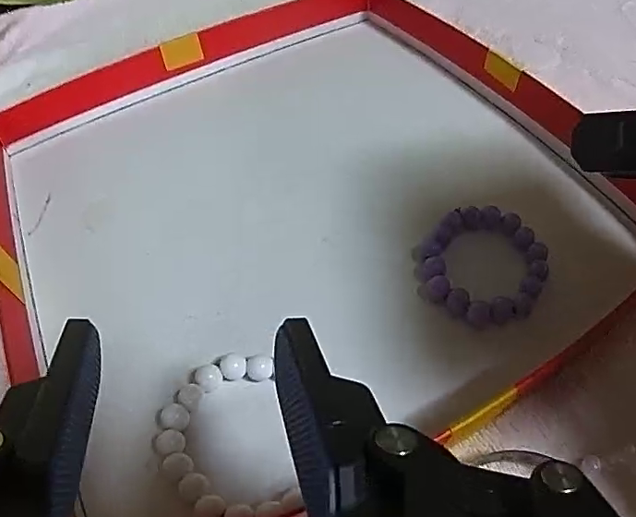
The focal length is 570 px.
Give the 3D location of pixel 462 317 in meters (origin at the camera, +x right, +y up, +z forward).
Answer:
(0.056, -0.023, 0.213)

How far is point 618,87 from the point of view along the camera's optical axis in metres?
0.324

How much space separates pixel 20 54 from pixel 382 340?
0.405 m

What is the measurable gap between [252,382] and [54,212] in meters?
0.141

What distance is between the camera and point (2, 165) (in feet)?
0.904

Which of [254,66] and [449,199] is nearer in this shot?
[449,199]

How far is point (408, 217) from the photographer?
0.246m

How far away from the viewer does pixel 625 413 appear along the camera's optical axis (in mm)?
184

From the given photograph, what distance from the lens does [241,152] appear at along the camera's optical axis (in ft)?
0.918

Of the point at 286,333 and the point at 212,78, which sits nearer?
the point at 286,333

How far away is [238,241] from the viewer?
0.241 metres

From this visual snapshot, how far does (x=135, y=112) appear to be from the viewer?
31.0cm

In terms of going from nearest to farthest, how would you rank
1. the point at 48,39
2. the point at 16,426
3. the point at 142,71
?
the point at 16,426 → the point at 142,71 → the point at 48,39

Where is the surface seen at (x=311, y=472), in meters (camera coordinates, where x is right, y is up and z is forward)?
(0.000, -0.036, 0.092)

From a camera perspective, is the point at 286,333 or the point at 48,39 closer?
the point at 286,333

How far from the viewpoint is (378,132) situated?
0.284 meters

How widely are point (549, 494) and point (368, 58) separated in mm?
300

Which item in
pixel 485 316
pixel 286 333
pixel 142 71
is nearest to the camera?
pixel 286 333

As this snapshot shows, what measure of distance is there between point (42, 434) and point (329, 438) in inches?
1.80

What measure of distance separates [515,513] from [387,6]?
13.18 inches

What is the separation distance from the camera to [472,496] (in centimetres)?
8.2

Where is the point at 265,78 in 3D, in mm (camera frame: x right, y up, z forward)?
(-29, 106, 323)

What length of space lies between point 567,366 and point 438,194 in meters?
0.100
